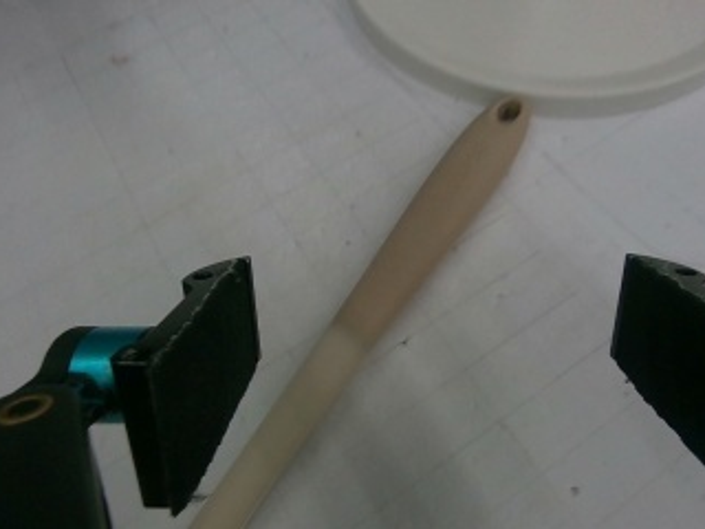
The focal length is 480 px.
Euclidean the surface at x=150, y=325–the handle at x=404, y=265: 9.5 centimetres.
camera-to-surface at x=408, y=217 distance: 17.3 centimetres.
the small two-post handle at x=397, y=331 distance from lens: Small two-post handle not found.
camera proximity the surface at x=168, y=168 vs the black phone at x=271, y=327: Not visible.
